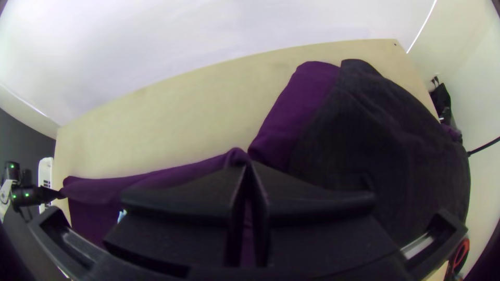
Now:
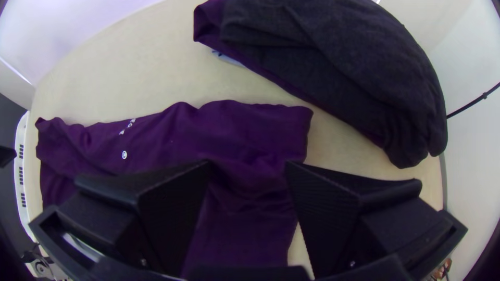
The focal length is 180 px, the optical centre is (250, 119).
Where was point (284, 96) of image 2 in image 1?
hidden
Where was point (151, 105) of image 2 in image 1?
hidden
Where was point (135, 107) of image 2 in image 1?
hidden
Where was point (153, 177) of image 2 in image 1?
on the gripper
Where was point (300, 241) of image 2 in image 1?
out of view
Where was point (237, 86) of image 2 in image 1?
hidden
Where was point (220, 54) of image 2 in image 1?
hidden
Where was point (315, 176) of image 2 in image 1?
on the gripper
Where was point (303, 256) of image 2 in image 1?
out of view
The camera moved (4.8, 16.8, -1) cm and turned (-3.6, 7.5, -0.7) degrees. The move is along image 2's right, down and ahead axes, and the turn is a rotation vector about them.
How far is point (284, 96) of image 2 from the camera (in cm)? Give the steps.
Match in image 1: hidden, so can't triangulate
Depth by eye ≈ 23.0 cm
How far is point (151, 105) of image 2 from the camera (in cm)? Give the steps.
Match in image 1: hidden, so can't triangulate
Depth by eye ≈ 23.6 cm
